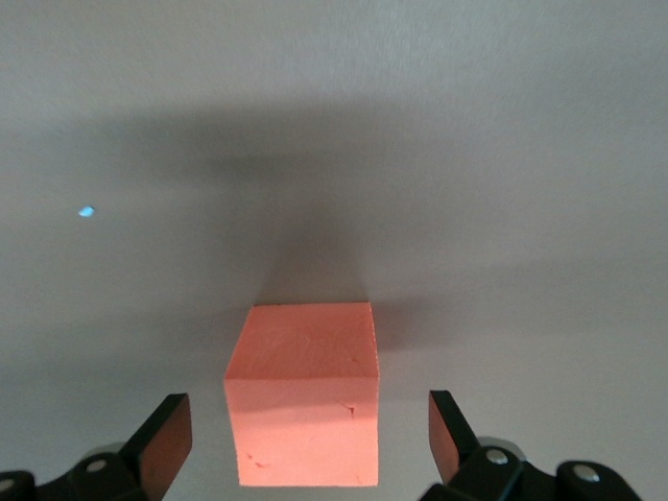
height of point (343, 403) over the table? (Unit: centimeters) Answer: 5.9 centimetres
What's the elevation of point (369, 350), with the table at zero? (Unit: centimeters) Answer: 4.0 centimetres
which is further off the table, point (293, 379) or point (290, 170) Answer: point (293, 379)
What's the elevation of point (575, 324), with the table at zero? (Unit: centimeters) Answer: 0.0 centimetres
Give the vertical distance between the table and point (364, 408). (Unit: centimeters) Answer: 5.9 centimetres
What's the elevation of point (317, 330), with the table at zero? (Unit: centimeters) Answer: 2.4 centimetres
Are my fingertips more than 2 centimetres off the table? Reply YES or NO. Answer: YES
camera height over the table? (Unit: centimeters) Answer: 19.1 centimetres
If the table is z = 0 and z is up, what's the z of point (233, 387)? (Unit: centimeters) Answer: 5.8 centimetres
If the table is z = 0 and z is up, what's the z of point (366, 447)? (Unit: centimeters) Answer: 6.0 centimetres
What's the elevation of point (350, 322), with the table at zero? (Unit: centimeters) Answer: 1.8 centimetres
